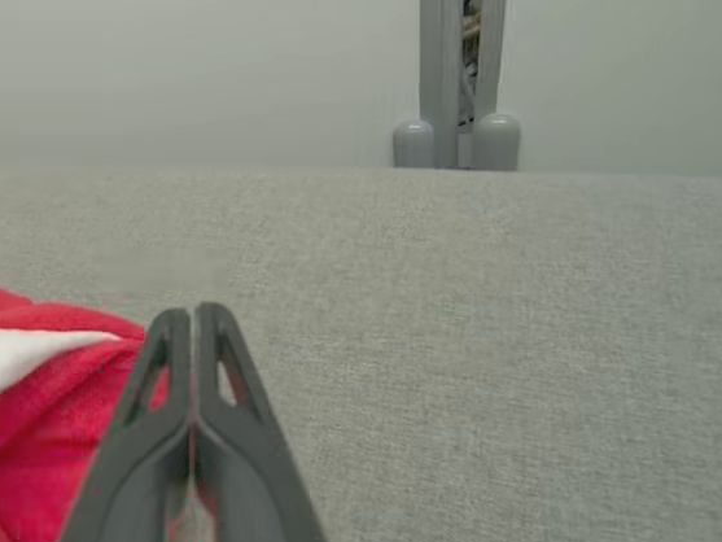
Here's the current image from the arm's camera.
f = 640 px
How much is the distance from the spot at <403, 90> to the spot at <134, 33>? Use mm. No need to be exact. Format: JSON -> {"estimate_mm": 269}
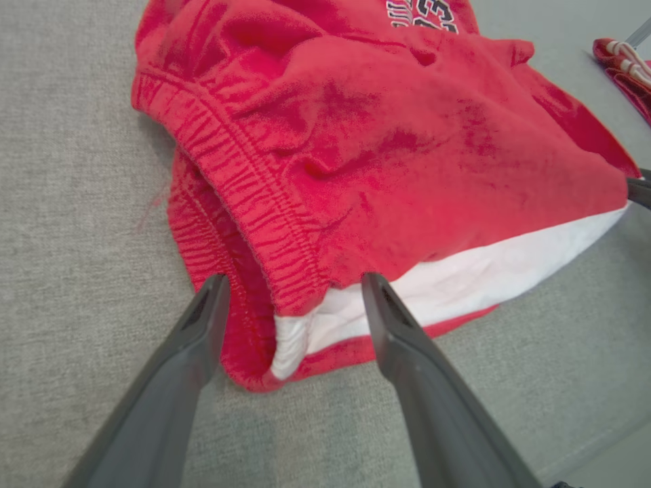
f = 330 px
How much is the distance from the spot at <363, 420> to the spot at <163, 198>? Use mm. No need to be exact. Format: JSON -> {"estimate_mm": 118}
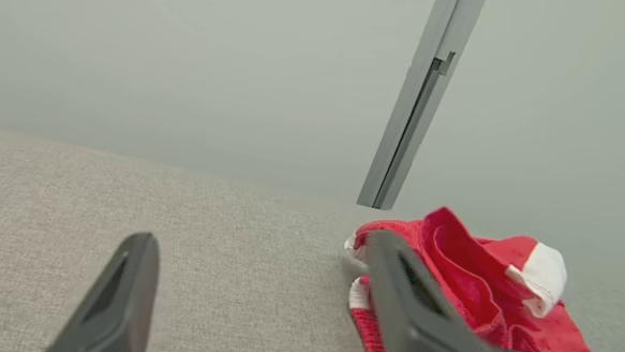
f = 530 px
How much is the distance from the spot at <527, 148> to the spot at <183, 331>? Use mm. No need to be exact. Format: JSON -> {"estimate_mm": 727}
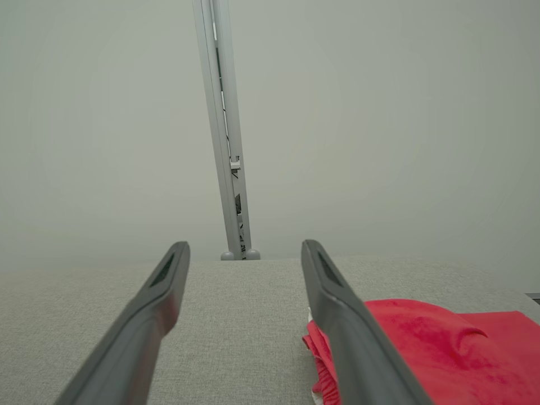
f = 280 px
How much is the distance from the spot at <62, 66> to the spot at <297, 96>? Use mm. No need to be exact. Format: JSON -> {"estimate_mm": 555}
